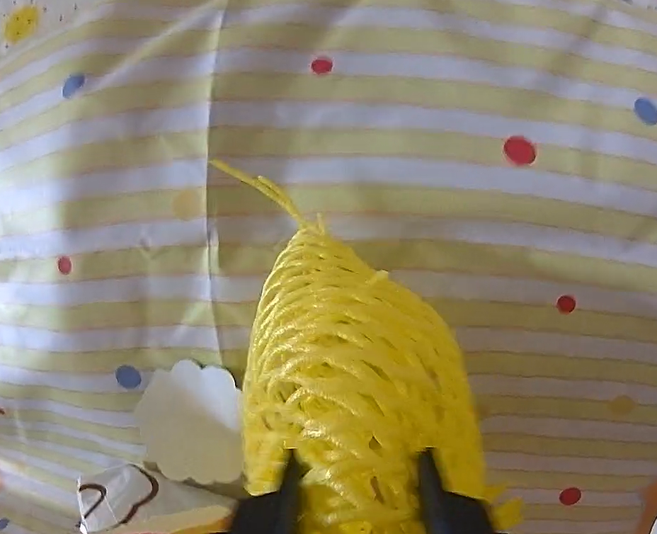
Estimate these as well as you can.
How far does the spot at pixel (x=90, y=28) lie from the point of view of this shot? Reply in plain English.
The distance from the camera to the spot at pixel (x=90, y=28) comes out to 176 mm.
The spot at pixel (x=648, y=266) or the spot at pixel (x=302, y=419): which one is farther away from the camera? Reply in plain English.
Depth comparison of the spot at pixel (x=648, y=266) and the spot at pixel (x=302, y=419): the farther is the spot at pixel (x=648, y=266).
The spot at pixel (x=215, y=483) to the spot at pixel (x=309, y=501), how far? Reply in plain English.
The 3D distance between the spot at pixel (x=215, y=483) and the spot at pixel (x=309, y=501) comes to 155 mm.
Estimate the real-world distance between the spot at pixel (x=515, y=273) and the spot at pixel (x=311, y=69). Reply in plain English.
In the real scene, the spot at pixel (x=515, y=273) and the spot at pixel (x=311, y=69) are separated by 131 mm, point to point.
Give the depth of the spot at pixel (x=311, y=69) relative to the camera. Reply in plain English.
Seen from the camera, the spot at pixel (x=311, y=69) lies at a depth of 185 mm.
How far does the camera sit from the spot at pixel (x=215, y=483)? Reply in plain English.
In this image, the depth of the spot at pixel (x=215, y=483) is roughly 224 mm.
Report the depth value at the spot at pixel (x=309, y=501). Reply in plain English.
The z-distance from the camera to the spot at pixel (x=309, y=501) is 97 mm.
